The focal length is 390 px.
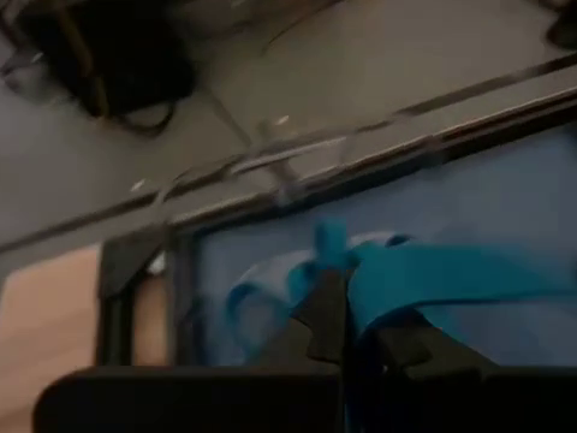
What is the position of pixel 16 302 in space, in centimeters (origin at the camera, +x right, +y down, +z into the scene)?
(-24.3, 7.7, 35.8)

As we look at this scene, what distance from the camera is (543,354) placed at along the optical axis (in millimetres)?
227

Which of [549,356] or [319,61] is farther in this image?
[319,61]

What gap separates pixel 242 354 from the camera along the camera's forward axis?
10.61 inches

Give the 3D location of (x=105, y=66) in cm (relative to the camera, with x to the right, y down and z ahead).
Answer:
(-85.9, -70.4, 187.6)

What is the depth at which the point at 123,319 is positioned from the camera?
30.1cm

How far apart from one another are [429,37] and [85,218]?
1.881 meters

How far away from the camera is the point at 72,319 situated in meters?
0.332

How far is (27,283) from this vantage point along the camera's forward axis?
1.213 ft

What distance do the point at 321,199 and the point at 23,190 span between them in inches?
83.74

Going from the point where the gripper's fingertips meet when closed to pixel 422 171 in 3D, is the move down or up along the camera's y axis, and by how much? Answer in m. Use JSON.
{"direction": "up", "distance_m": 0.060}

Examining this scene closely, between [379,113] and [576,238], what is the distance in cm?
152.9

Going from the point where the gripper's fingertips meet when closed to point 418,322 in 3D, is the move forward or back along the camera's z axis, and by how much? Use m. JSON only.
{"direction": "back", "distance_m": 0.037}

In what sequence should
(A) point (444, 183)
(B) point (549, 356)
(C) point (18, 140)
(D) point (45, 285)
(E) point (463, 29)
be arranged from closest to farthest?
(B) point (549, 356)
(A) point (444, 183)
(D) point (45, 285)
(E) point (463, 29)
(C) point (18, 140)

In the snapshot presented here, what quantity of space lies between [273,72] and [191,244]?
1.937 metres

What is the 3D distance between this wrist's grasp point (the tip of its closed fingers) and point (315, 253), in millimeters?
184

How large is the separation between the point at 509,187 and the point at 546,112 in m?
0.082

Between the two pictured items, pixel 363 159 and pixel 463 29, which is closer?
pixel 363 159

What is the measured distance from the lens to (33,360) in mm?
316

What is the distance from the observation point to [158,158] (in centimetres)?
188.2

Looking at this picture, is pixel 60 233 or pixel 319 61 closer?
pixel 60 233

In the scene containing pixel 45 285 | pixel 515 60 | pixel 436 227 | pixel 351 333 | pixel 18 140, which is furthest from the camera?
pixel 18 140

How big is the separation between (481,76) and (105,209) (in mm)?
1775

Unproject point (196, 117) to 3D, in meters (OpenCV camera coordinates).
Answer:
(-0.463, -0.503, 2.009)

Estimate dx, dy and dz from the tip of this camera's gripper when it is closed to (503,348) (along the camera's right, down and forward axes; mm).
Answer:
(118, 63, 126)

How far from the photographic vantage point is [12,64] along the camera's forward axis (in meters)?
2.678

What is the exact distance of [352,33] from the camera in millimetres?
2167
